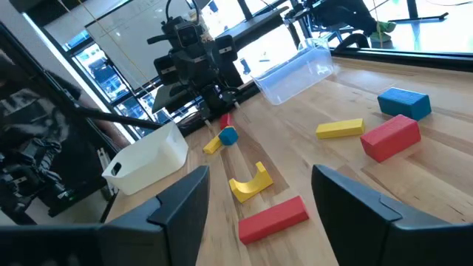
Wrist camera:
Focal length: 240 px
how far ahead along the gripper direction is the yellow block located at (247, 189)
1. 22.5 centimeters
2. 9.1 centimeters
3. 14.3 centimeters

1. 22.5 centimeters

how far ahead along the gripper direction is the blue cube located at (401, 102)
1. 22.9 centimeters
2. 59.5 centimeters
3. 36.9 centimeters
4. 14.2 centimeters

1. 22.9 centimeters

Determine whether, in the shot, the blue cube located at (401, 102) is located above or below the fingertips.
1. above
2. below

1. above

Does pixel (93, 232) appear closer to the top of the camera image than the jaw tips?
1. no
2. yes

1. no

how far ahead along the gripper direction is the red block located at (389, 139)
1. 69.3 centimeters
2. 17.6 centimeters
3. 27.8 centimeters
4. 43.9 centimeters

2. 17.6 centimeters

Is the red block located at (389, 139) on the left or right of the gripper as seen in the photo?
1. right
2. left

1. right

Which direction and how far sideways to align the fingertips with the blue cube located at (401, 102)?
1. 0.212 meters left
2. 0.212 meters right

2. 0.212 meters right

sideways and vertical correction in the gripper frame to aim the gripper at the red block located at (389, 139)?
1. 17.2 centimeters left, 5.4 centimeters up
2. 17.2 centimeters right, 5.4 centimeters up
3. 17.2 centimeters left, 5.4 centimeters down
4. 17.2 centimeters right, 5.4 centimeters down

4. 17.2 centimeters right, 5.4 centimeters down

